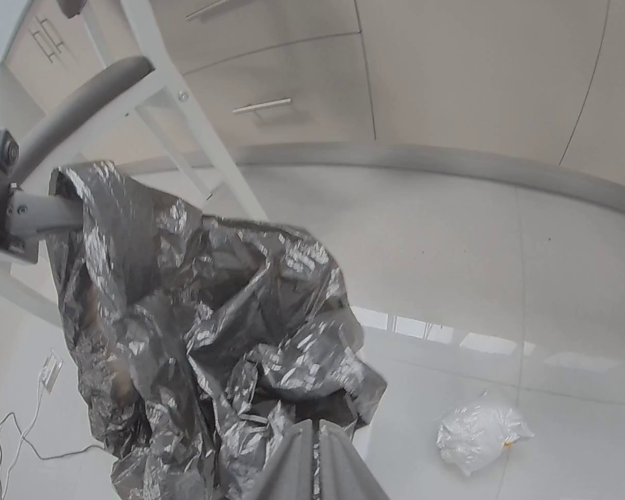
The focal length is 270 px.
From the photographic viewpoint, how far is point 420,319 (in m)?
0.423

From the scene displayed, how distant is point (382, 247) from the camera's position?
0.525 metres

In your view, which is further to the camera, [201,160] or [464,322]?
[201,160]

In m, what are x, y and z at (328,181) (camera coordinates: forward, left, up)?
(0.679, -0.040, 0.175)

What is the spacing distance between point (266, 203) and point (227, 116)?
0.239m

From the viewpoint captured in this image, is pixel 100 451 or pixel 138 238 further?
pixel 100 451

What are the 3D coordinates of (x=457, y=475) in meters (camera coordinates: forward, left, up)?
(0.266, -0.209, -0.309)

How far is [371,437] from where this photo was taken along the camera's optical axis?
334 millimetres

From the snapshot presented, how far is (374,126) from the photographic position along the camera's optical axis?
0.520 metres

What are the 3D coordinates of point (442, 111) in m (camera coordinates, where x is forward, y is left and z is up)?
(0.436, -0.234, 0.255)

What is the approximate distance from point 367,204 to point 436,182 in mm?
173

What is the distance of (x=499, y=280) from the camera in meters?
0.424

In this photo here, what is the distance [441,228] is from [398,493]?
476 millimetres

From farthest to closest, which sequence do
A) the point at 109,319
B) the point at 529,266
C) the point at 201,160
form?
1. the point at 201,160
2. the point at 529,266
3. the point at 109,319

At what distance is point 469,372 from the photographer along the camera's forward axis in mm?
352

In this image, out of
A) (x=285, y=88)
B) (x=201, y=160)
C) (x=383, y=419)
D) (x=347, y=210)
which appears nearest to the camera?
(x=383, y=419)

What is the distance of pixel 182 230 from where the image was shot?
0.456ft

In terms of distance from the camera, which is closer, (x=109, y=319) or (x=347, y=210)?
(x=109, y=319)

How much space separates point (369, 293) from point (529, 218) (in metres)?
0.391

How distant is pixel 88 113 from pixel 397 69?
0.457 meters

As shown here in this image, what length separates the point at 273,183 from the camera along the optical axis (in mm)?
734

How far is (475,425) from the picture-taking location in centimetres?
25.4

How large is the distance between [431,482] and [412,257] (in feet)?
1.253
